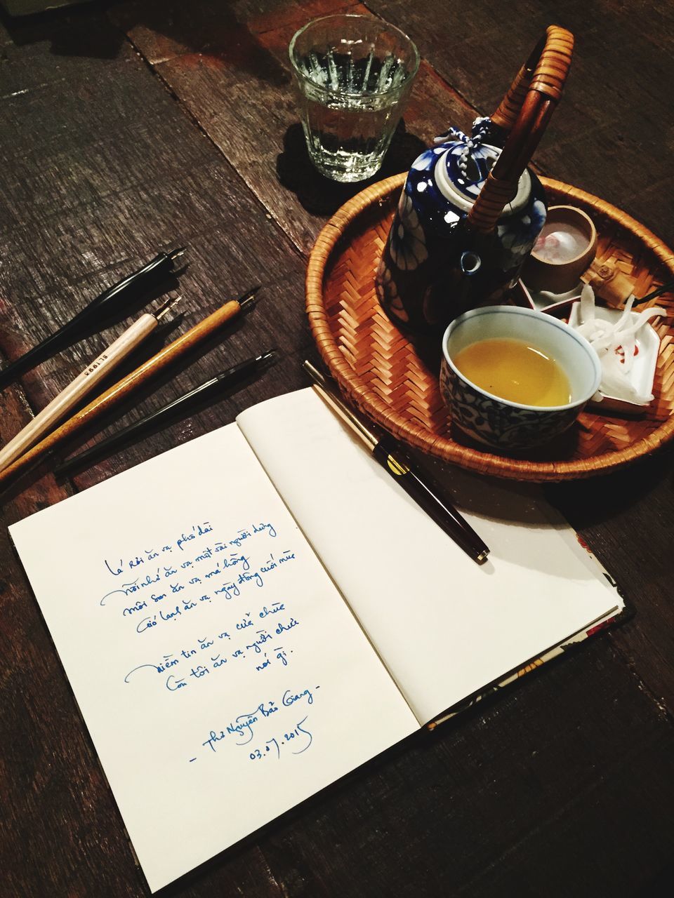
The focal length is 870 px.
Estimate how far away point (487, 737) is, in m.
0.389
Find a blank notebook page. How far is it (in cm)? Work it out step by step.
Pixel: (423, 563)
Endpoints: (240, 423), (555, 644)
Size in the image = √((555 − 240)² + (644 − 423)²) = 385 px
Actual size ≈ 18.6 cm
Distance = focal length × actual size / size in the image = 870 × 18.6 / 385 = 42.0 cm
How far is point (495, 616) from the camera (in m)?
0.404
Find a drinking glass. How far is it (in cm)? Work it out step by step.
Pixel: (350, 90)
Endpoints: (345, 180), (356, 15)
Size in the image = √((356 − 345)² + (180 − 15)²) = 165 px
Actual size ≈ 10.6 cm
Distance = focal length × actual size / size in the image = 870 × 10.6 / 165 = 55.9 cm
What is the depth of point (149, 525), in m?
0.426
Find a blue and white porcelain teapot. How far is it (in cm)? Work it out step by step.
Pixel: (472, 203)
Endpoints: (405, 327), (564, 31)
Size in the image = √((564 − 405)² + (327 − 31)²) = 336 px
Actual size ≈ 16.3 cm
Distance = focal length × actual size / size in the image = 870 × 16.3 / 336 = 42.2 cm
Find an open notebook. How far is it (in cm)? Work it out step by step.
Pixel: (284, 618)
Endpoints: (68, 672), (576, 546)
Size in the image = √((576 − 68)² + (672 − 546)²) = 523 px
Actual size ≈ 24.4 cm
Distance = focal length × actual size / size in the image = 870 × 24.4 / 523 = 40.6 cm
